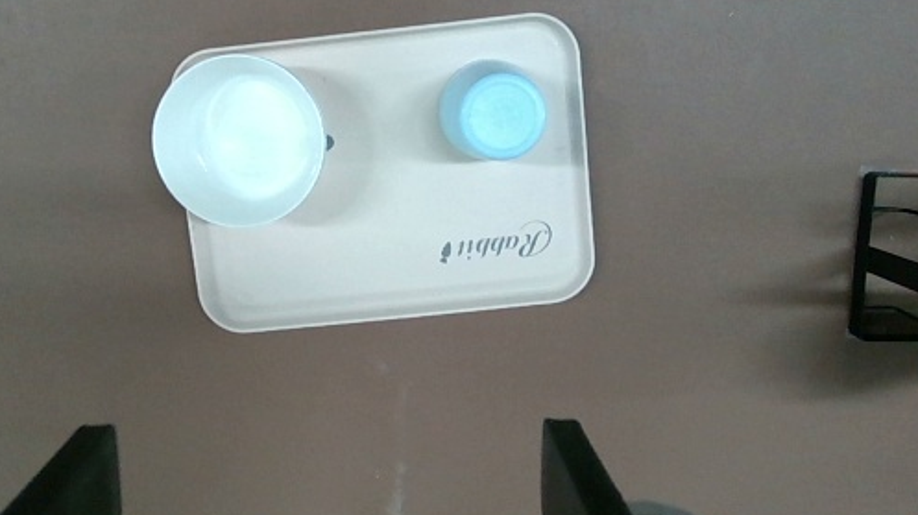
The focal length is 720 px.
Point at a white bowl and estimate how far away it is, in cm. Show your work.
Location: (239, 137)
Endpoints: (154, 128), (325, 153)
Apparent span = √((325 − 154)² + (153 − 128)²) = 173 px
Actual span ≈ 11.8 cm
Distance = focal length × actual span ÷ apparent span = 720 × 11.8 ÷ 173 = 49.1 cm
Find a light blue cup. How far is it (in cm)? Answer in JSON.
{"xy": [490, 106], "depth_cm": 45.5}
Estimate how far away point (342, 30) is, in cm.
53.6
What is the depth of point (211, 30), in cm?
53.9
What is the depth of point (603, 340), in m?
0.561
